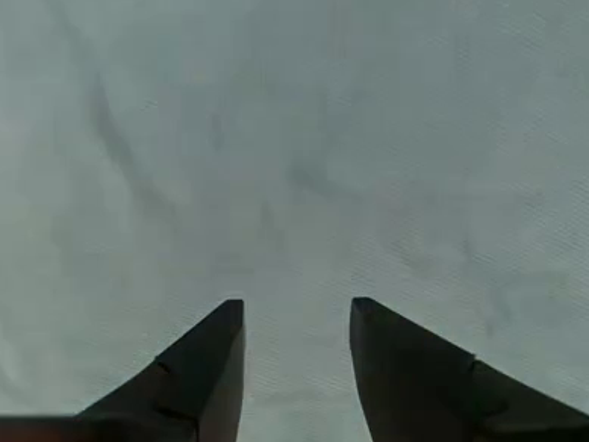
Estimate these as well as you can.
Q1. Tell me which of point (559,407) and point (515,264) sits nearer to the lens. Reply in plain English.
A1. Point (559,407), by the look of it.

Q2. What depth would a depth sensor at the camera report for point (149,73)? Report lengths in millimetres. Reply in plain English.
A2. It's 111 millimeters away.

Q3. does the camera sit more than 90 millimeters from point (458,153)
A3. Yes.

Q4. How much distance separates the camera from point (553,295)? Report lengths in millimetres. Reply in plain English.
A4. It's about 146 millimeters away.

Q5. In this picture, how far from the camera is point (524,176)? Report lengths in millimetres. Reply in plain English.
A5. I'd say 135 millimeters.

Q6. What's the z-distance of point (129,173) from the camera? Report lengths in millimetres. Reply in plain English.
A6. Depth: 115 millimeters.

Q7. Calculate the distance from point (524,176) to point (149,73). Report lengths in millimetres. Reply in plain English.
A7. Somewhere around 100 millimeters.

